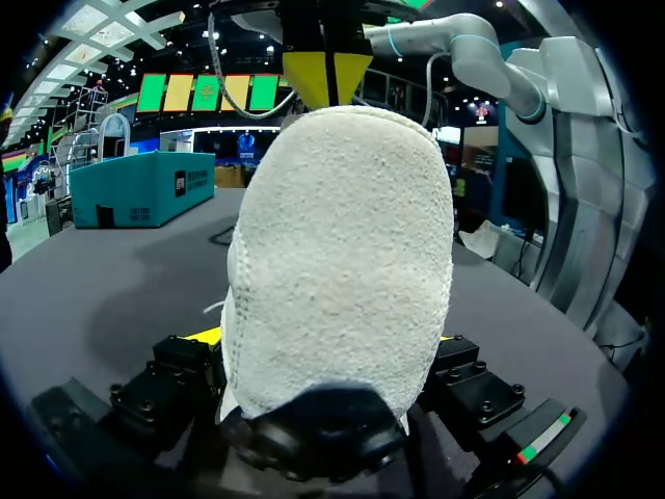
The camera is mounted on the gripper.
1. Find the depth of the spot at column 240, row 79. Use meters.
4.04 meters.
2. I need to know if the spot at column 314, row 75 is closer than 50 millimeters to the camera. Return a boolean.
False
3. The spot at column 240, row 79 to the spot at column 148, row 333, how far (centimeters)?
620 centimeters.
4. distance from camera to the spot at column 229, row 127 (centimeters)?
433 centimeters.
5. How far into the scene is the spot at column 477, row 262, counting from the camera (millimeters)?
325 millimeters.
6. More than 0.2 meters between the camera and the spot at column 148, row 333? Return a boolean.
False
